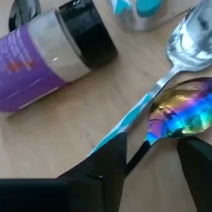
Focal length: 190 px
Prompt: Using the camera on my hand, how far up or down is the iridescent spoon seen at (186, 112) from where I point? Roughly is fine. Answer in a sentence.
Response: For the arm to point straight at the iridescent spoon seen at (186, 112), its up/down shift in the gripper's own frame is 2cm up.

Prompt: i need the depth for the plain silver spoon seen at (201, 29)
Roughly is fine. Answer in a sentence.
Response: From the lens, the plain silver spoon seen at (201, 29) is about 11cm away.

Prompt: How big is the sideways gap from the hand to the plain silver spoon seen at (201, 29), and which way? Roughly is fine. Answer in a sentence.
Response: Laterally, the plain silver spoon seen at (201, 29) lies away from the gripper tips by 3cm to the right.

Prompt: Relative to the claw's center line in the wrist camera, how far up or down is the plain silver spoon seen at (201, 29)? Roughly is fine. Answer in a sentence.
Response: In the wrist view, the vertical jog that puts the tool tip in line with the plain silver spoon seen at (201, 29) is 6cm up.

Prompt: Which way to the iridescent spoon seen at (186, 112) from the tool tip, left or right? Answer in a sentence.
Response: Relative to the end effector, the iridescent spoon seen at (186, 112) falls on the right.

